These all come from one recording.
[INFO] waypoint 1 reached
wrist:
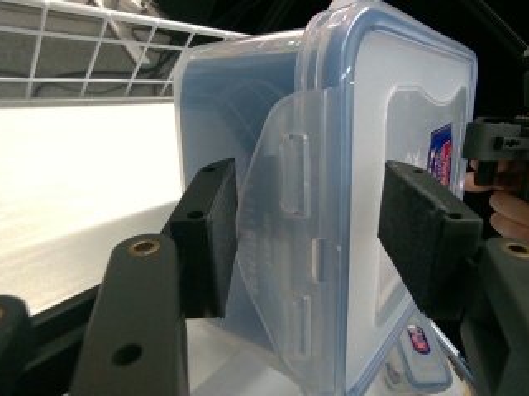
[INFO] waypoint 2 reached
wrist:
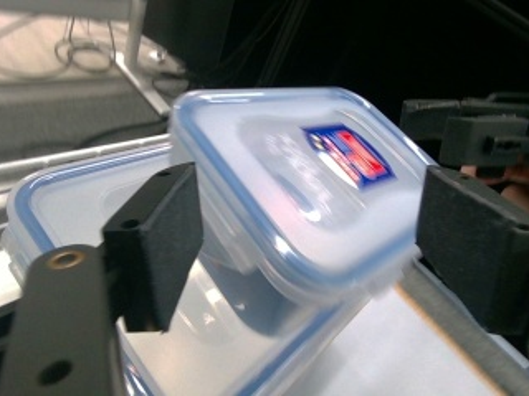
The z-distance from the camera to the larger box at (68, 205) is fifteen centimetres.
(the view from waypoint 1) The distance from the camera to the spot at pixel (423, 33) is seventeen centimetres.
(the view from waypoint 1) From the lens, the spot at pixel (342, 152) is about ten centimetres away.
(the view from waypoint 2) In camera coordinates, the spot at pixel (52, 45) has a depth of one hundred seventy-four centimetres.
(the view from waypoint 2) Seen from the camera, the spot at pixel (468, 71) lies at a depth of one hundred eight centimetres.
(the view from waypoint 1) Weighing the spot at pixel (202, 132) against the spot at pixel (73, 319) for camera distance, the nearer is the spot at pixel (73, 319).
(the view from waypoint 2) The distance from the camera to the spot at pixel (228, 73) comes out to one hundred seventy-seven centimetres.
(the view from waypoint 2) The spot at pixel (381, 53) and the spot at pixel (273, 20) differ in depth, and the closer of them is the spot at pixel (381, 53).
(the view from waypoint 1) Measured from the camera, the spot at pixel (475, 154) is twenty-one centimetres away.
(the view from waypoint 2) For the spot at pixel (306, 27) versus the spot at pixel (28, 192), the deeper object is the spot at pixel (306, 27).
